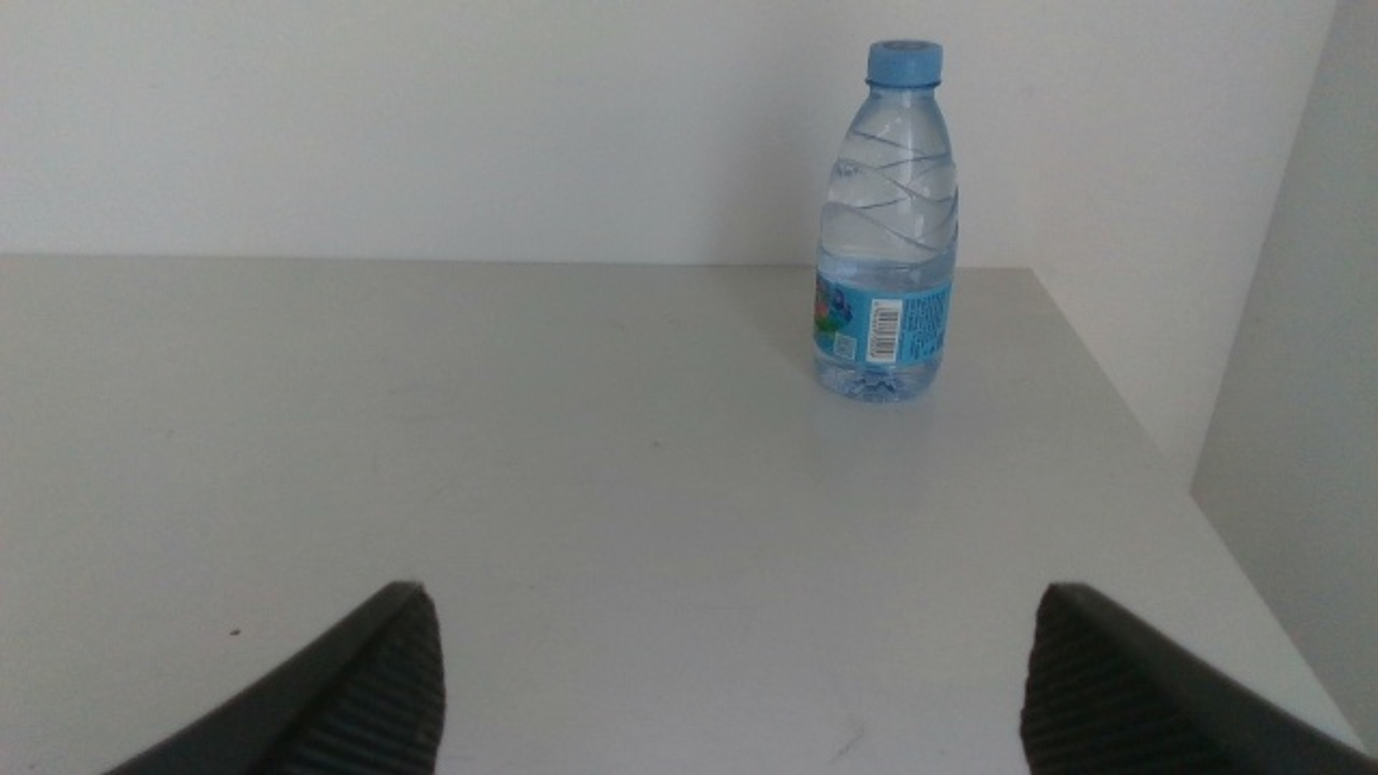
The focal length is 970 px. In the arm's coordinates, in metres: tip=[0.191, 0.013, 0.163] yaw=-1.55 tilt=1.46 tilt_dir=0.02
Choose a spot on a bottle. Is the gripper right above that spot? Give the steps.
Bottle: pixel (888, 235)
Going straight down, the gripper lands: below the image
Error right in the image ~ 0.085 m
Error up in the image ~ 0.335 m
Image right, in the arm's axes = (cos(yaw), sin(yaw)) = (cos(-1.55), sin(-1.55)) = (0.021, -1.000)
Image up, in the arm's axes = (-sin(yaw), cos(yaw)) = (1.000, 0.021)
Move = error right * image right + error up * image up = 0.085 * (0.021, -1.000) + 0.335 * (1.000, 0.021) = (0.337, -0.078) m
Target = tip + move = (0.191, 0.013) + (0.337, -0.078) = (0.528, -0.065) m
Length of the move = sqrt(0.337**2 + (-0.078)**2) = 0.346 m
Lined up (within 0.02 m)? 0.346 >= 0.02, so no
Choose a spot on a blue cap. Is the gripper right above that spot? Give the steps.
Blue cap: pixel (907, 61)
Going straight down, the gripper lands: below the image
Error right in the image ~ 0.086 m
Error up in the image ~ 0.342 m
Image right, in the arm's axes = (cos(yaw), sin(yaw)) = (cos(-1.55), sin(-1.55)) = (0.021, -1.000)
Image up, in the arm's axes = (-sin(yaw), cos(yaw)) = (1.000, 0.021)
Move = error right * image right + error up * image up = 0.086 * (0.021, -1.000) + 0.342 * (1.000, 0.021) = (0.344, -0.079) m
Target = tip + move = (0.191, 0.013) + (0.344, -0.079) = (0.535, -0.066) m
Length of the move = sqrt(0.344**2 + (-0.079)**2) = 0.353 m
Lined up (within 0.02 m)? 0.353 >= 0.02, so no
